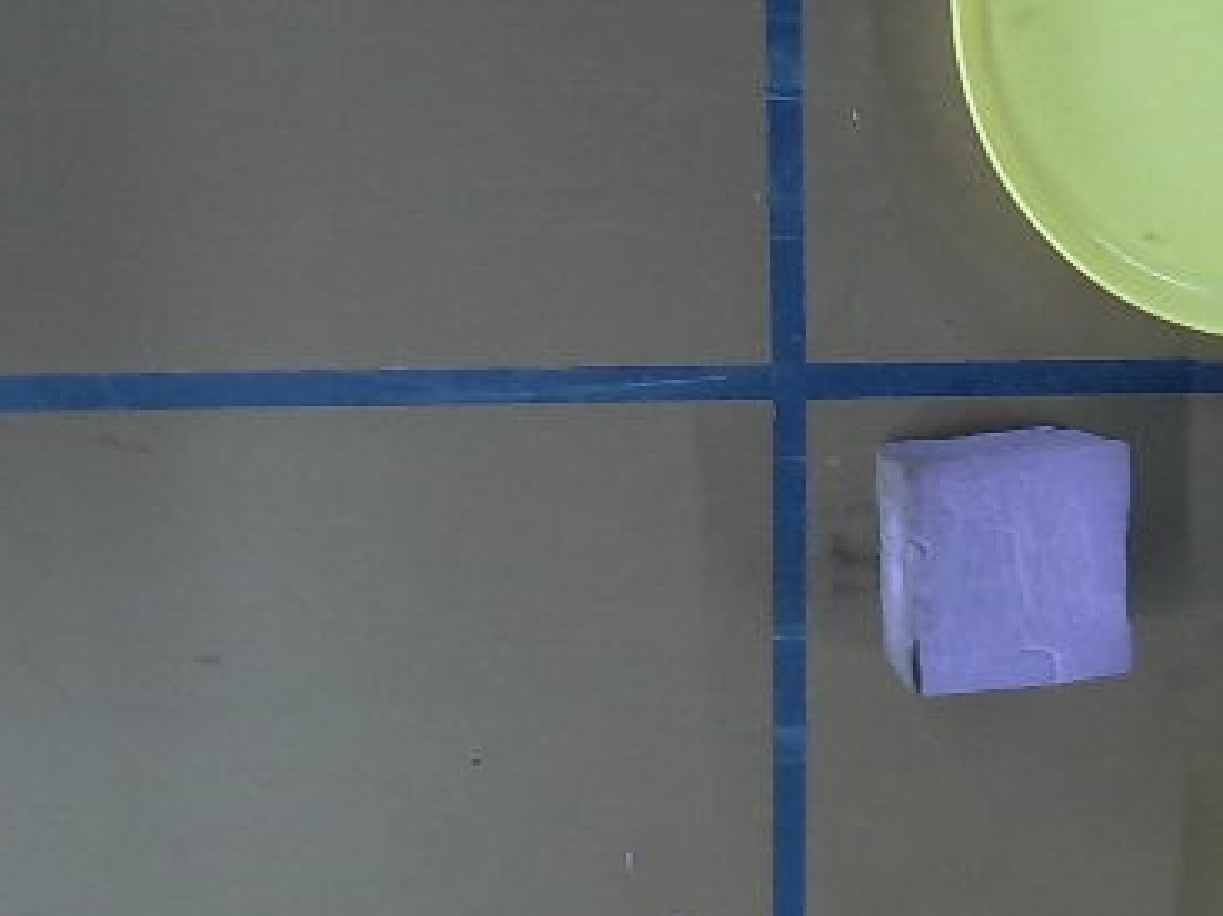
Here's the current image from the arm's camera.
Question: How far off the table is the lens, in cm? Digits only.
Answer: 44

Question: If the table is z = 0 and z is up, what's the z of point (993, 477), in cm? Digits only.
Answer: 6

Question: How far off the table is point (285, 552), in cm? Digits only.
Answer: 0

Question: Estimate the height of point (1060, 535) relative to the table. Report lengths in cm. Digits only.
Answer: 6

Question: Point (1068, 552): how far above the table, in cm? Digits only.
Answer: 6

